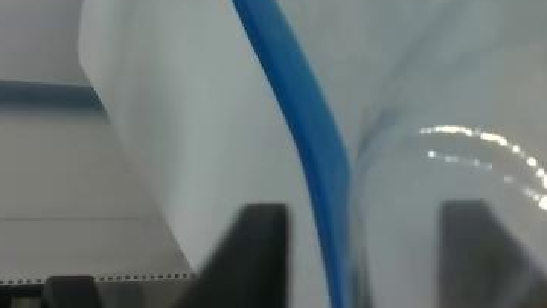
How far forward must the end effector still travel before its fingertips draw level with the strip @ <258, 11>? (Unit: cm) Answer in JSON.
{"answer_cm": 32.4}

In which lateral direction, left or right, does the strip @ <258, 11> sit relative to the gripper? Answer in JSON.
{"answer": "left"}

